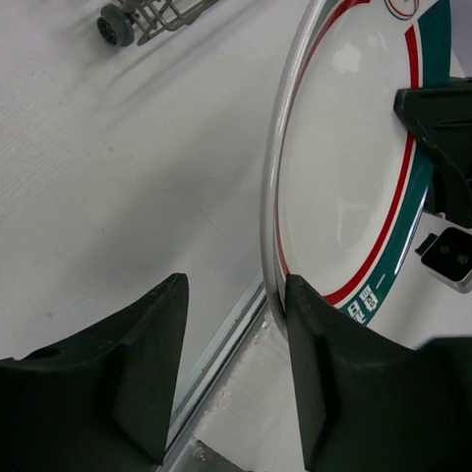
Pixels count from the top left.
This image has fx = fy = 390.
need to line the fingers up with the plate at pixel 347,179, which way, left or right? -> Right.
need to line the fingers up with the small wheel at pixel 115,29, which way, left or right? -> Left.
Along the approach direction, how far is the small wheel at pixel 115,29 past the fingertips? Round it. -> Approximately 28 cm.
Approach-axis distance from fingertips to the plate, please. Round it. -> Approximately 8 cm.
